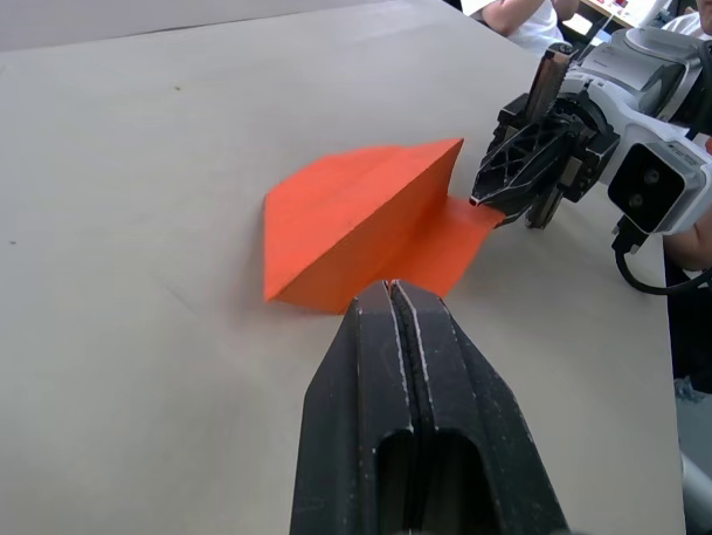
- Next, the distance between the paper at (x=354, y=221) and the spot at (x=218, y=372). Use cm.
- About 7.5 centimetres
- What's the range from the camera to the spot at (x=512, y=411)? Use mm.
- About 64 millimetres
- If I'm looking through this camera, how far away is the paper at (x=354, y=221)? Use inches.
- About 7.1 inches
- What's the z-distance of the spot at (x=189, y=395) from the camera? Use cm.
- About 15.2 centimetres
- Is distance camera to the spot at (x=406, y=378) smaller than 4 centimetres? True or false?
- False
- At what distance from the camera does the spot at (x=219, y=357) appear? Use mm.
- About 165 millimetres
